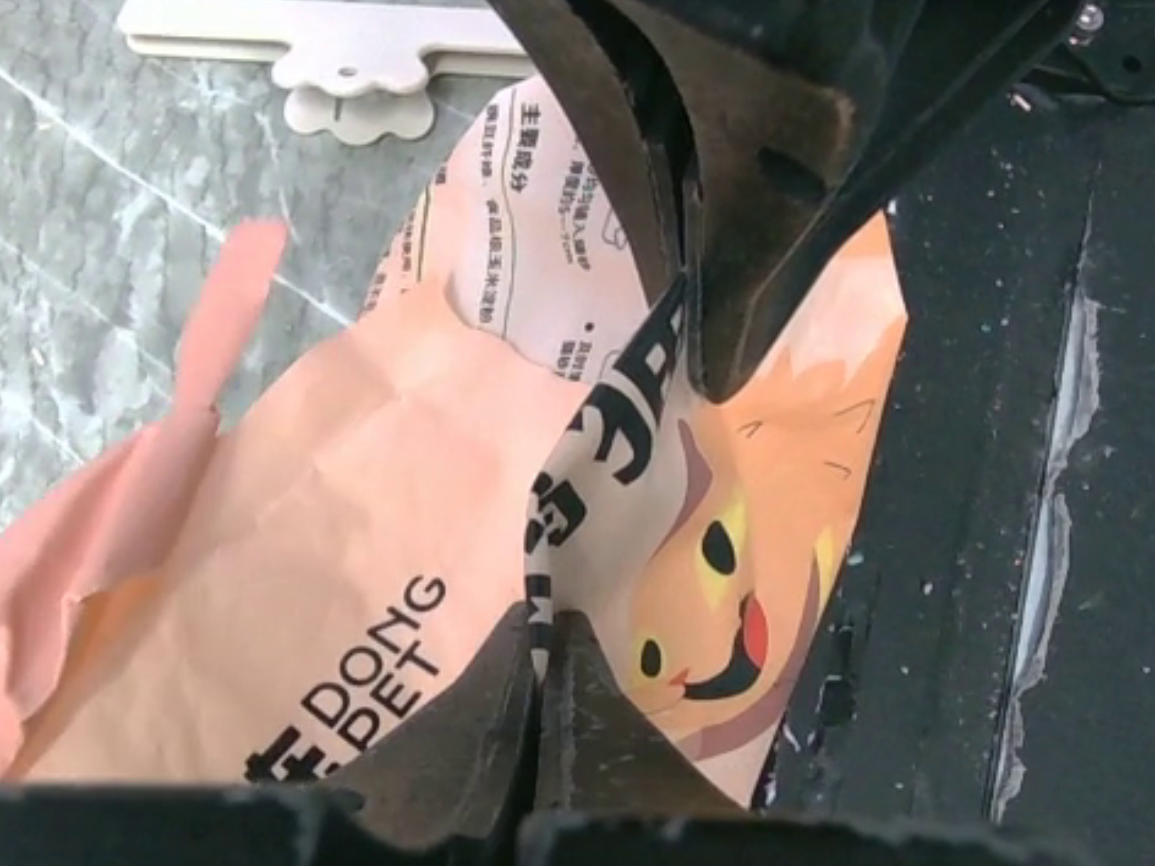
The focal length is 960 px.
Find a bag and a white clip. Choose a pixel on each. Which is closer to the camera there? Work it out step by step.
Bag: at (336, 561), depth ≈ 16.1 cm
White clip: at (336, 47), depth ≈ 28.9 cm
Comparison: 16.1 < 28.9
Closer: bag
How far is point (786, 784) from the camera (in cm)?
26.2
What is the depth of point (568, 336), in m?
0.185
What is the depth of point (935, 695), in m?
0.267
